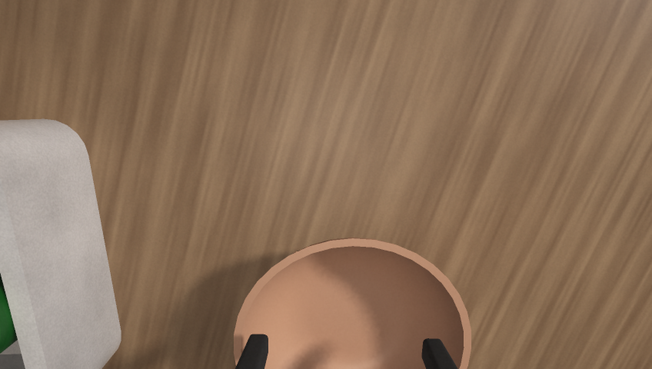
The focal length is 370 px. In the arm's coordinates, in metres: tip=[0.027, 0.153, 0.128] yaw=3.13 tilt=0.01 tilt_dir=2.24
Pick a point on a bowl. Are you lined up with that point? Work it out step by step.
Bowl: pixel (354, 309)
Going straight down, the gripper lands at: (341, 304)
Error right in the image ≈ 0.006 m
Error up in the image ≈ -0.003 m
Image right, in the arm's axes = (cos(yaw), sin(yaw)) = (cos(3.13), sin(3.13)) = (-1.000, 0.012)
Image up, in the arm's axes = (-sin(yaw), cos(yaw)) = (-0.012, -1.000)
Move = error right × image right + error up × image up = 0.006 × (-1.000, 0.012) + (-0.003) × (-0.012, -1.000) = (-0.006, 0.003) m
New position = tip + move = (0.027, 0.153) + (-0.006, 0.003) = (0.021, 0.156) m
Length of the move = √((-0.006)² + 0.003²) = 0.007 m
Lined up (within 0.02 m)? 0.007 < 0.02, so yes
